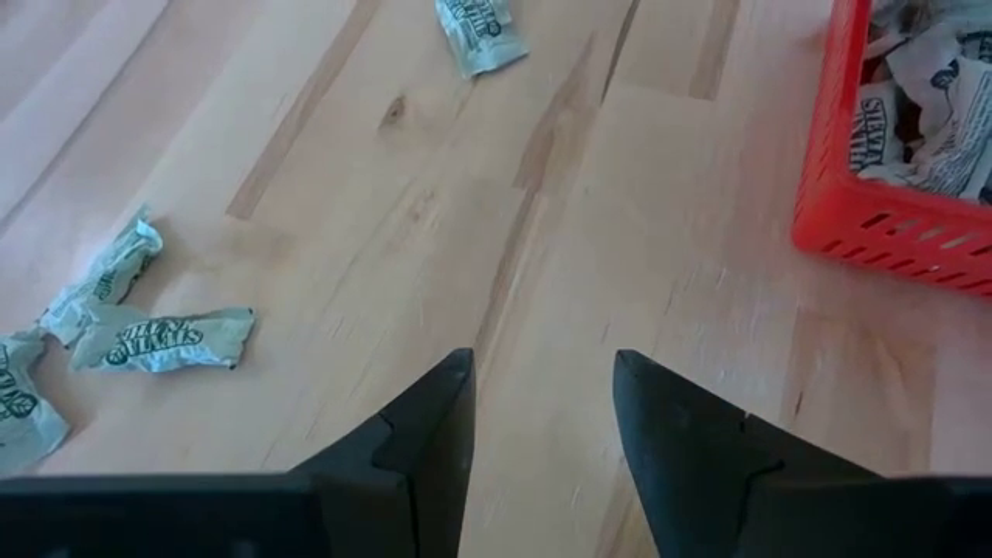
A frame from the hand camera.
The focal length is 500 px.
Please say whether the pale green sachet located at (129, 341) lies to the right of the robot's hand. True or false?
Answer: false
How far must I push the gripper forward so the fingertips line up with the pale green sachet located at (129, 341)?
Answer: Approximately 0.058m.
